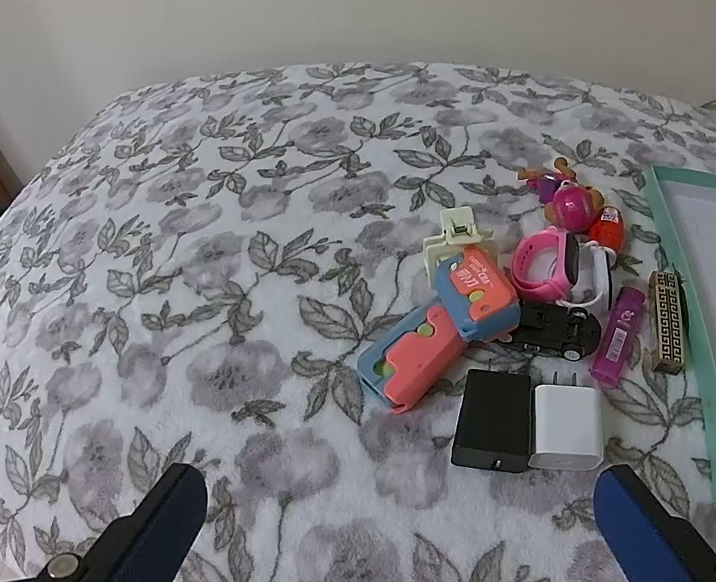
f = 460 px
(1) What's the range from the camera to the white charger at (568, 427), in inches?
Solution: 8.7 inches.
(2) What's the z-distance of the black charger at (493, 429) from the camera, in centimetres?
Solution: 22.6 centimetres.
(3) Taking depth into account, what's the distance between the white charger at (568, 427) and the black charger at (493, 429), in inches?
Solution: 1.7 inches.
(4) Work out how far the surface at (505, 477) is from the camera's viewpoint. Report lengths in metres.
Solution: 0.234 metres.
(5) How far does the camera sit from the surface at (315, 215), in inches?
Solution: 15.6 inches.
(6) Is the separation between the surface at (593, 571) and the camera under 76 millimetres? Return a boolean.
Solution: False
